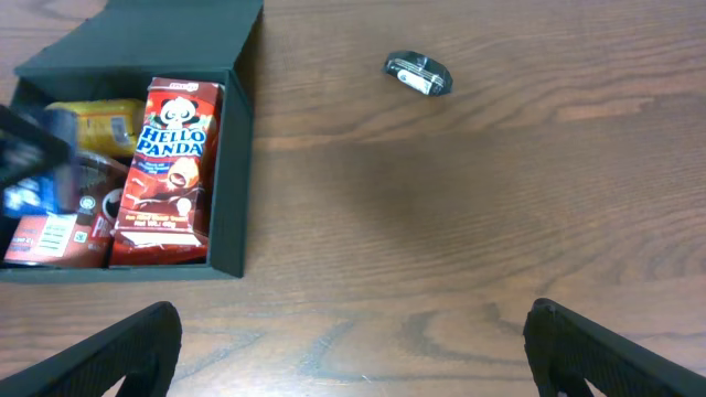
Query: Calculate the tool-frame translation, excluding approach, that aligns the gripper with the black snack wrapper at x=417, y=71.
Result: To line the gripper up with the black snack wrapper at x=417, y=71 in its own frame, it should move 7.3 centimeters right and 3.4 centimeters up.
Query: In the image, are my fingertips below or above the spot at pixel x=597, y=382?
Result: In the image, the fingertips are above the spot at pixel x=597, y=382.
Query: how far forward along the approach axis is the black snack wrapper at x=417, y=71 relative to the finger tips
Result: Close to 34.6 centimeters.
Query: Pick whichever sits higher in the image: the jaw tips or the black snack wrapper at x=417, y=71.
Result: The black snack wrapper at x=417, y=71 is higher in the image.
